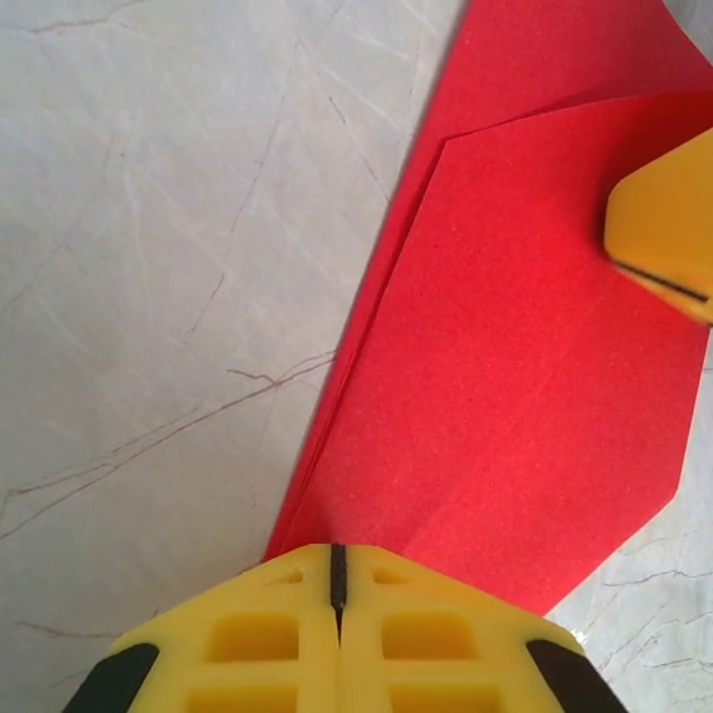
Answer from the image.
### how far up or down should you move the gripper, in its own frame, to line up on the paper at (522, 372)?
2.1 centimetres up.

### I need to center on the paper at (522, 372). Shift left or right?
Right.

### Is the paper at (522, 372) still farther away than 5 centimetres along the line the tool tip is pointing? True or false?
False.

